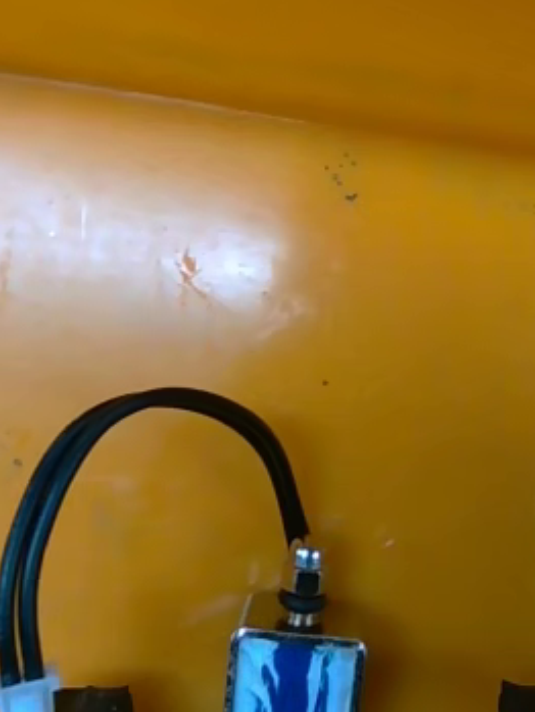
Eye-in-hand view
### What's the depth of the surface at (462, 349) in this frame in inches? Round it. Answer in a sentence.
Looking through the camera, the surface at (462, 349) is about 4in away.

### The surface at (452, 584) is how far from the camera in inches? Round it. Answer in a sentence.
The camera's distance to the surface at (452, 584) comes out to 4in.

### Say the depth of the surface at (223, 135). Report lengths in inches. Round it. Answer in a sentence.
The distance between the lens and the surface at (223, 135) is 4in.

### What distance is the surface at (35, 435) from the camera at in inches? Round it. Tell me briefly.
The surface at (35, 435) sits 4in from the camera.

